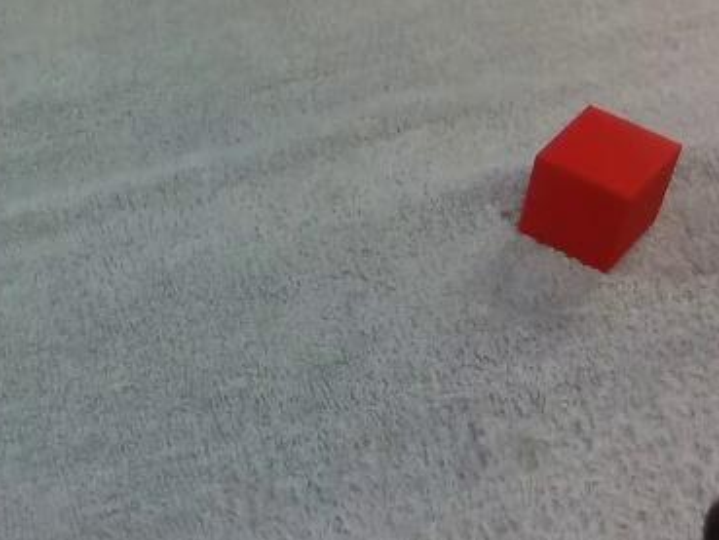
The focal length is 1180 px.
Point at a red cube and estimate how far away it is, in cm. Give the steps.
Location: (595, 186)
Opposite edges: (567, 253), (626, 119)
Span in the image = √((626 - 567)² + (253 - 119)²) = 146 px
Actual span ≈ 5.5 cm
Distance = focal length · actual span / span in the image = 1180 · 5.5 / 146 = 44.5 cm
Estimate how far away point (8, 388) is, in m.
0.433
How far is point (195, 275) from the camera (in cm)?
46.8
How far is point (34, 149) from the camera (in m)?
0.533
